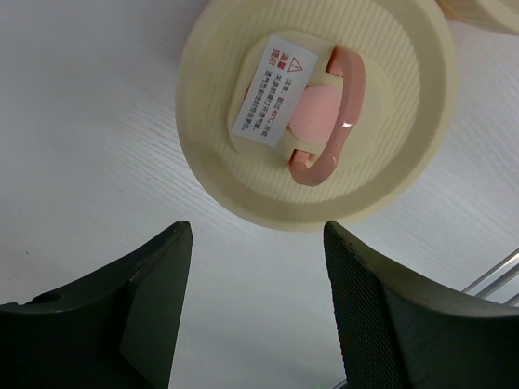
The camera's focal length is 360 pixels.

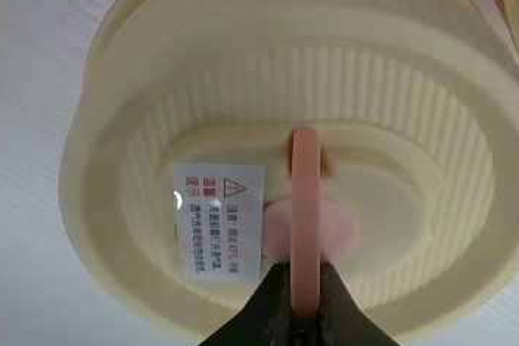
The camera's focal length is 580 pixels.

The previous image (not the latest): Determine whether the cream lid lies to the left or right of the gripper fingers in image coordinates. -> Right.
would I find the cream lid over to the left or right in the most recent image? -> Right.
